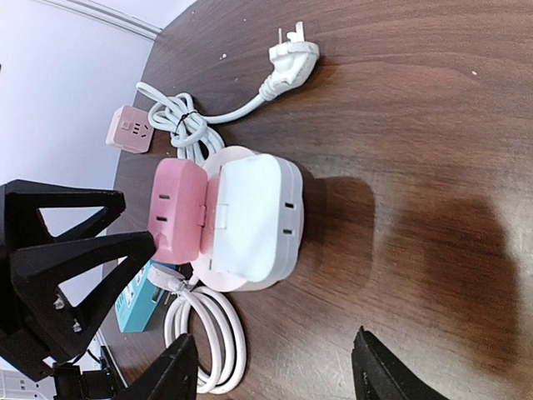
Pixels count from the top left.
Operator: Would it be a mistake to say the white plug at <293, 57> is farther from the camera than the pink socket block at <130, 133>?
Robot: yes
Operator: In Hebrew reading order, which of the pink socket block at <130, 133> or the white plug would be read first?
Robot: the white plug
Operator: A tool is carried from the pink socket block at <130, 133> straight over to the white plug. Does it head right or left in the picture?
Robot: right
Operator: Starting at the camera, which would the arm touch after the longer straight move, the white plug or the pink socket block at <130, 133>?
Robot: the pink socket block
